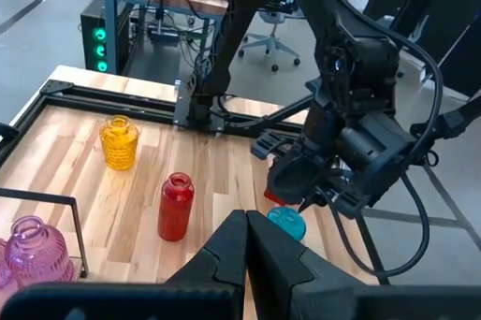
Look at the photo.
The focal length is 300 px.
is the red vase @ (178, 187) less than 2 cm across No.
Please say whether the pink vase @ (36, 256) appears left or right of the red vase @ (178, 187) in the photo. Left.
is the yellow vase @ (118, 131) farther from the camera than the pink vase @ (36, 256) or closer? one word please Farther.
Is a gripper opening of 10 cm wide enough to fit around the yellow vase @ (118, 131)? Yes.
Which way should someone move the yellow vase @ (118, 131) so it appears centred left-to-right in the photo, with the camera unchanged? Right.
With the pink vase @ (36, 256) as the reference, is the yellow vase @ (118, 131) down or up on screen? Up.
